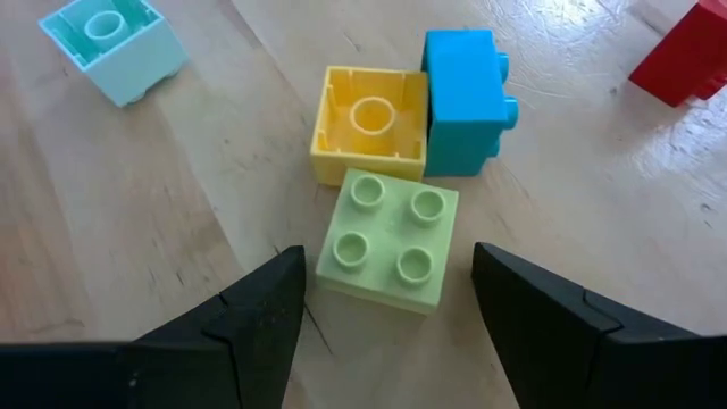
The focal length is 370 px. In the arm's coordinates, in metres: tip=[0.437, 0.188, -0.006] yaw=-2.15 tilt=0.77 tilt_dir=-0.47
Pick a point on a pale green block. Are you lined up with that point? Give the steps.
Pale green block: pixel (389, 240)
Where the gripper would land if lowered vertically: (397, 267)
Gap right in the picture ≈ -0.002 m
Gap up in the picture ≈ 0.003 m
Picture right, in the arm's axes = (cos(yaw), sin(yaw)) = (cos(-2.15), sin(-2.15)) = (-0.547, -0.837)
Picture up, in the arm's axes = (-sin(yaw), cos(yaw)) = (0.837, -0.547)
Move = gap right × picture right + gap up × picture up = -0.002 × (-0.547, -0.837) + 0.003 × (0.837, -0.547) = (0.004, 0.000) m
Goal = tip + move = (0.437, 0.188) + (0.004, 0.000) = (0.441, 0.188) m
Distance to move = √(0.004² + 0.000²) = 0.004 m
Lined up (within 0.02 m)? 0.004 < 0.02, so yes
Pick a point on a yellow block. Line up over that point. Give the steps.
Yellow block: pixel (369, 124)
Where the gripper would land if lowered vertically: (397, 267)
Gap right in the picture ≈ -0.007 m
Gap up in the picture ≈ 0.041 m
Picture right, in the arm's axes = (cos(yaw), sin(yaw)) = (cos(-2.15), sin(-2.15)) = (-0.547, -0.837)
Picture up, in the arm's axes = (-sin(yaw), cos(yaw)) = (0.837, -0.547)
Move = gap right × picture right + gap up × picture up = -0.007 × (-0.547, -0.837) + 0.041 × (0.837, -0.547) = (0.038, -0.017) m
Goal = tip + move = (0.437, 0.188) + (0.038, -0.017) = (0.475, 0.171) m
Distance to move = √(0.038² + (-0.017)²) = 0.042 m
Already lined up (within 0.02 m)? 0.042 ≥ 0.02, so no
